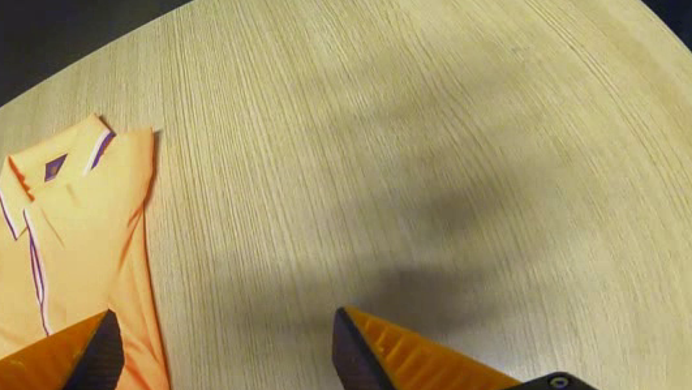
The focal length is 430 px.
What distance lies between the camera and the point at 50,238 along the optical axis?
1.002 feet

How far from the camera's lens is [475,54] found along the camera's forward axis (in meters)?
0.293

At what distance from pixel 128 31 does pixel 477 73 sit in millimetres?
407

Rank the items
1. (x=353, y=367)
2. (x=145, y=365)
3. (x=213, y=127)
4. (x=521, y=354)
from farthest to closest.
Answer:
(x=213, y=127) > (x=145, y=365) > (x=521, y=354) > (x=353, y=367)

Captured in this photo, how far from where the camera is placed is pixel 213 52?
0.366 meters

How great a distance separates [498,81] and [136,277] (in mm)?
312

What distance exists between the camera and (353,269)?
0.825 ft

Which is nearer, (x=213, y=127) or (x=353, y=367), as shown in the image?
(x=353, y=367)

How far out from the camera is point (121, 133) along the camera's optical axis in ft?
1.108

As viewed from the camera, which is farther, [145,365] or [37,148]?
[37,148]

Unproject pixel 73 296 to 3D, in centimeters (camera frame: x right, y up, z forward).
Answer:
(-21.2, -10.3, 27.4)

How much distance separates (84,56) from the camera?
42.5cm

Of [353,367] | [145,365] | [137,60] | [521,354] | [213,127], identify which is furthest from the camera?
[137,60]

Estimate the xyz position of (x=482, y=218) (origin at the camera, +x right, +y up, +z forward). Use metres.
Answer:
(0.085, -0.018, 0.246)

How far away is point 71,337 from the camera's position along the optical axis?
0.360 ft

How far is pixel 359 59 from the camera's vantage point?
31.7 cm

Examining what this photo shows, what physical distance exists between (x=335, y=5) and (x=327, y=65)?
8.5 cm

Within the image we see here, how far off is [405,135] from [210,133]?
159 millimetres

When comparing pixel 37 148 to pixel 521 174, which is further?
pixel 37 148

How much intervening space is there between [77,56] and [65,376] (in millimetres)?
501

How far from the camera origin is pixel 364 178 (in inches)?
10.81

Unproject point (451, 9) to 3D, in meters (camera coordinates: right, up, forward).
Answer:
(0.101, 0.170, 0.316)

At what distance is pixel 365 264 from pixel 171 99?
0.825 ft
